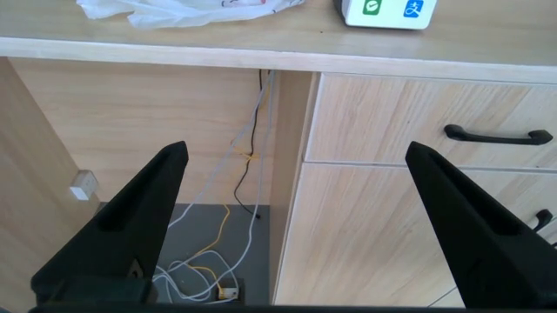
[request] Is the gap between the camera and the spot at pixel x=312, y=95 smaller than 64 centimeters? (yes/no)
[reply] yes
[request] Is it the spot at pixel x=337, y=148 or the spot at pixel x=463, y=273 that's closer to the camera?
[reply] the spot at pixel x=463, y=273
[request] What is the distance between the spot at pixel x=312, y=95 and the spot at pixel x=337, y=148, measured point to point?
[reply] roughly 9.1 centimeters
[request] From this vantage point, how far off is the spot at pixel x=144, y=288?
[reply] roughly 6.6 centimeters
